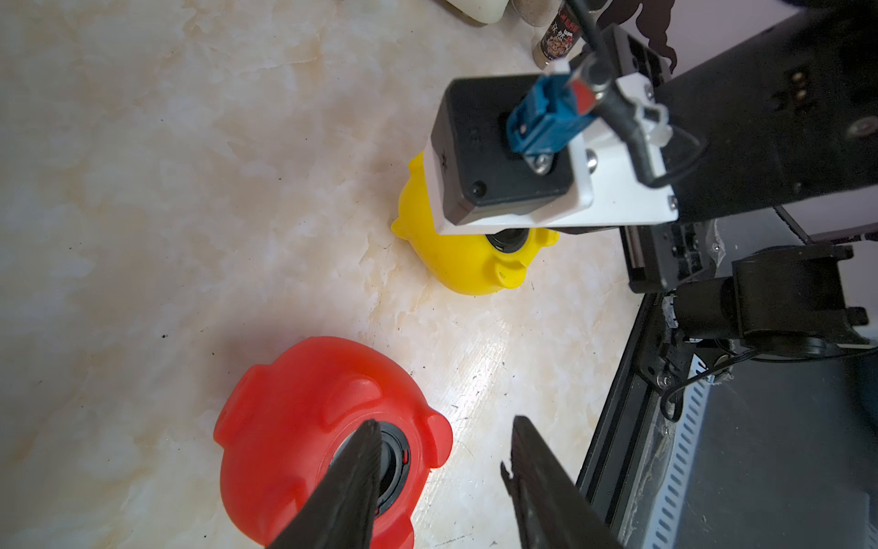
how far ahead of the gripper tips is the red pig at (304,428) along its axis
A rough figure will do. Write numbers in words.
Three centimetres.
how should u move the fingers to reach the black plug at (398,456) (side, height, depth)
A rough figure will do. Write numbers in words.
Left two centimetres; down seven centimetres; forward four centimetres.
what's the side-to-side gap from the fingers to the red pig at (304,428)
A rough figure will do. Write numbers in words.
Left six centimetres.
